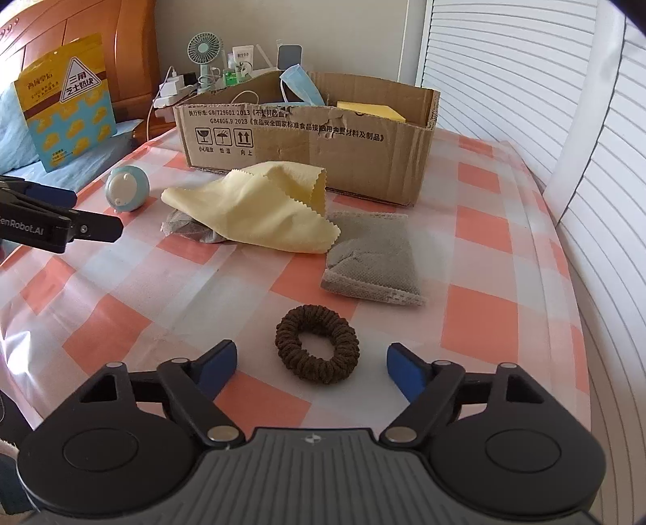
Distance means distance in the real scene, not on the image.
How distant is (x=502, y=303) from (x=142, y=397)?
0.708ft

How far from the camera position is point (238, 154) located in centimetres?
27.1

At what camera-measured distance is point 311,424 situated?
0.440 feet

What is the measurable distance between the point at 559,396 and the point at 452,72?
2.594ft

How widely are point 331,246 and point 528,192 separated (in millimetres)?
288

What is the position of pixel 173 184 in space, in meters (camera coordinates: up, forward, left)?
(0.100, 0.288, 0.149)

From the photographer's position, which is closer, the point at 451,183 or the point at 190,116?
the point at 190,116

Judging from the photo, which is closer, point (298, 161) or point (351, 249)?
point (351, 249)

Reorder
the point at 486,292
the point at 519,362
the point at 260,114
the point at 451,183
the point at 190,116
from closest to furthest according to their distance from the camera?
the point at 519,362, the point at 486,292, the point at 260,114, the point at 190,116, the point at 451,183

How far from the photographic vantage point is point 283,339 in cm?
15.5

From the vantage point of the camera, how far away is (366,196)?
0.261 metres

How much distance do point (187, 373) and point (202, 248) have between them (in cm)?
14.5

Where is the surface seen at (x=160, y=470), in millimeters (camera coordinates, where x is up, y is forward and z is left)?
(-36, 43, 29)

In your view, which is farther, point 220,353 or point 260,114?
point 260,114

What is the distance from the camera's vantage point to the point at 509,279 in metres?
0.200

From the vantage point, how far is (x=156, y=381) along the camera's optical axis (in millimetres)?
79

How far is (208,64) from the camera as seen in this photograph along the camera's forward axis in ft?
2.188

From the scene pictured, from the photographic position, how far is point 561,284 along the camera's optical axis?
19.8cm

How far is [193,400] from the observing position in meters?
0.068

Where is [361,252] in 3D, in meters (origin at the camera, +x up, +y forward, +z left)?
(0.017, 0.198, -0.032)

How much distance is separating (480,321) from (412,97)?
35.8cm

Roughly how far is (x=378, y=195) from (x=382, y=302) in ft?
0.361

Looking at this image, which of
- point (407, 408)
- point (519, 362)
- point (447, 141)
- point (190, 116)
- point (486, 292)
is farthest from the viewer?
point (447, 141)
